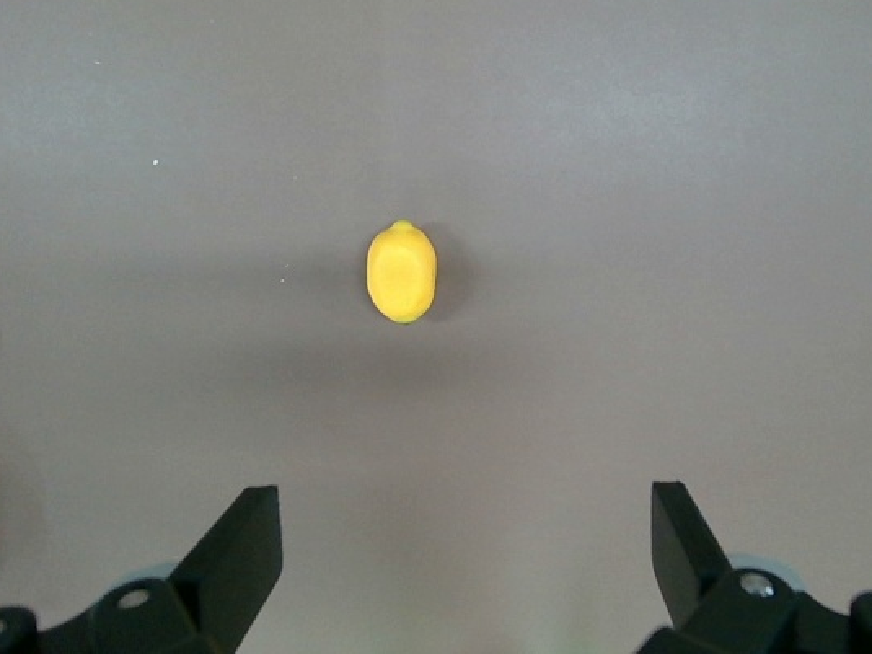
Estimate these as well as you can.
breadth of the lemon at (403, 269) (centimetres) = 6.2
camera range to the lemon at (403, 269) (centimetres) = 54.0
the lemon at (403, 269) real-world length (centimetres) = 9.0
